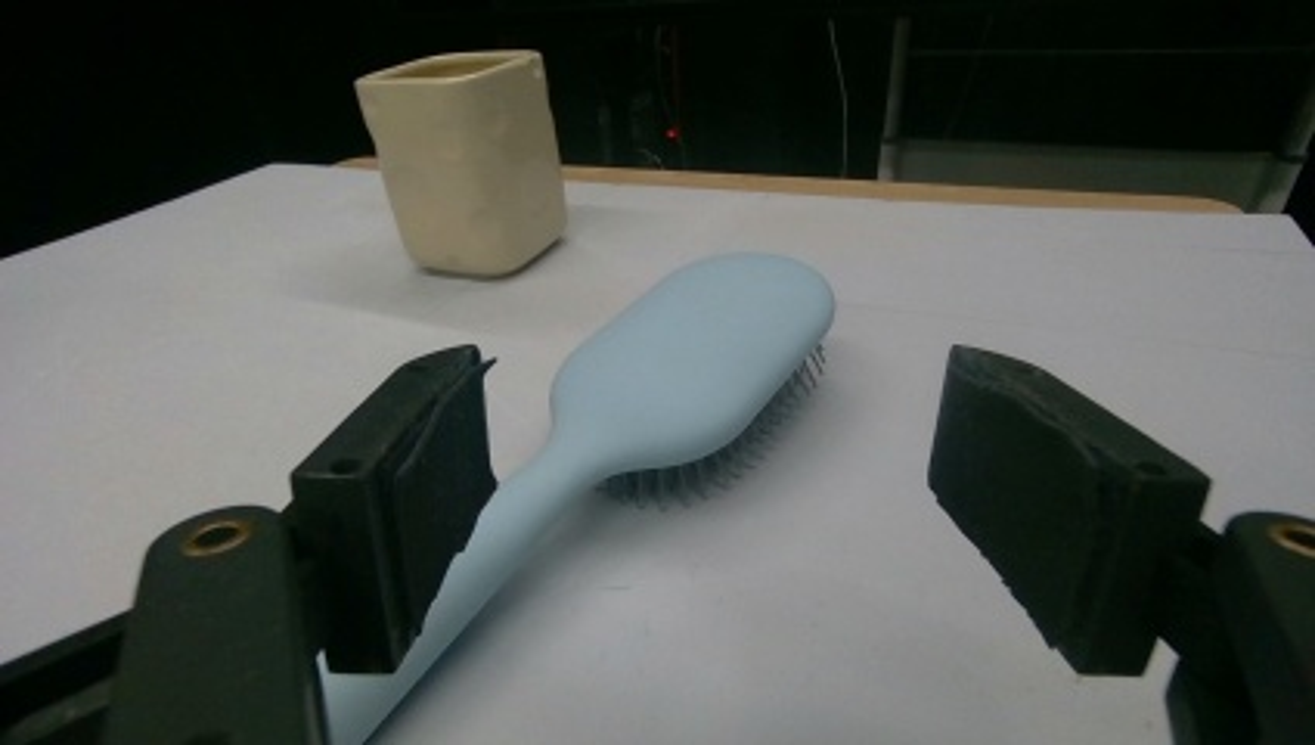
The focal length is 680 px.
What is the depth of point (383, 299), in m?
0.370
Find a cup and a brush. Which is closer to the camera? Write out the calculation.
Cup: at (463, 153), depth ≈ 33.5 cm
Brush: at (683, 364), depth ≈ 21.3 cm
Comparison: 21.3 < 33.5
Answer: brush
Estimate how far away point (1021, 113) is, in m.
1.379
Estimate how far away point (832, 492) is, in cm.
21.8
